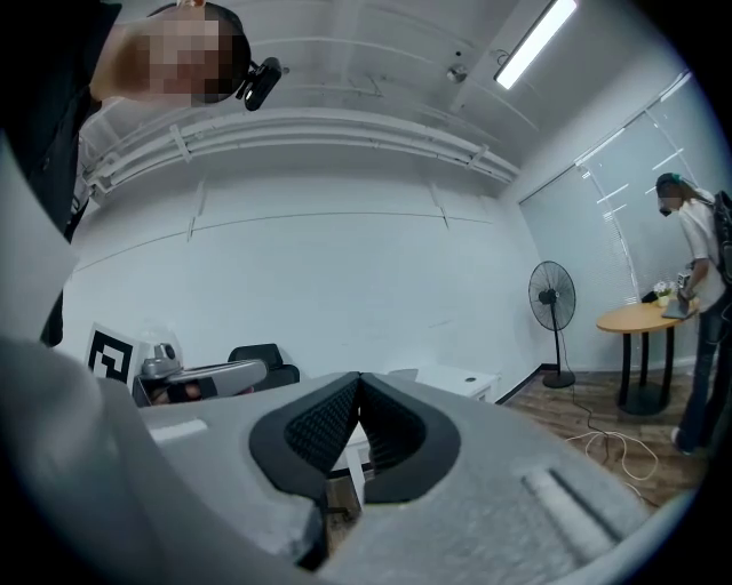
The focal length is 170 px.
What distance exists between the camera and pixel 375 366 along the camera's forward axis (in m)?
1.19

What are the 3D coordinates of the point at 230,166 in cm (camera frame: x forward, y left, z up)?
(131.7, 139.5, 130.7)

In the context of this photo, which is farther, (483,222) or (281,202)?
(483,222)

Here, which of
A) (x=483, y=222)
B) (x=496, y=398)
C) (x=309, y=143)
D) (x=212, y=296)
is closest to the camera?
(x=212, y=296)

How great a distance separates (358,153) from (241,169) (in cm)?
126.6

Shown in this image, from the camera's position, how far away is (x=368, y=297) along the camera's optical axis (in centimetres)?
129.8

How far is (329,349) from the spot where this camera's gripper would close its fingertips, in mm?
1134

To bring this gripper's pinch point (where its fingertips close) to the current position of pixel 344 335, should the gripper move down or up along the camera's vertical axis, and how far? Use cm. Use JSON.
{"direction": "down", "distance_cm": 27.2}

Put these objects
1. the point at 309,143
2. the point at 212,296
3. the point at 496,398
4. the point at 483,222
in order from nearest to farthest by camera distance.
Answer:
the point at 212,296
the point at 309,143
the point at 496,398
the point at 483,222

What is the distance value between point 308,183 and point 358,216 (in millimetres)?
594

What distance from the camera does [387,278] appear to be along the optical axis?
4.469 feet

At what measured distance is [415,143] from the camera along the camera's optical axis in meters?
1.28

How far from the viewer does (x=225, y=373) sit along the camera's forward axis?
0.13 metres

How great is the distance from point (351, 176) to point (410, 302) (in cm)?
134.4

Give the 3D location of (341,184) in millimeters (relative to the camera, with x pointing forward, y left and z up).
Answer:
(1497, 204, 1010)

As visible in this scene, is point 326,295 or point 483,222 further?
point 483,222

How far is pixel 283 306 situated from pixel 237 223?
0.84 meters

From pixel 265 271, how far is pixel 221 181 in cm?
117.8

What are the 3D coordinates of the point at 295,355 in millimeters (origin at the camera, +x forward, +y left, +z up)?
(1101, 461, -456)

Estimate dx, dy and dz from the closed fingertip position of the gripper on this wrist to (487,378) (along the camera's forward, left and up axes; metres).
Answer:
(0.636, -0.675, -0.423)

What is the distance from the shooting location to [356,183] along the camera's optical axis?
153.3 cm

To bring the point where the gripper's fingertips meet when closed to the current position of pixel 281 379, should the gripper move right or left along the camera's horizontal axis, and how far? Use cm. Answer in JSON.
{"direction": "left", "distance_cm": 49.6}

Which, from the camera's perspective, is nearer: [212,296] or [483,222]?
[212,296]

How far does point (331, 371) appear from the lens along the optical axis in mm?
1125

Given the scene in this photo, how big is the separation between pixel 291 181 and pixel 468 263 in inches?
75.32

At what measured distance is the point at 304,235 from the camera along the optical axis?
4.275 ft

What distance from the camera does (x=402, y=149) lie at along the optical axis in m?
1.34
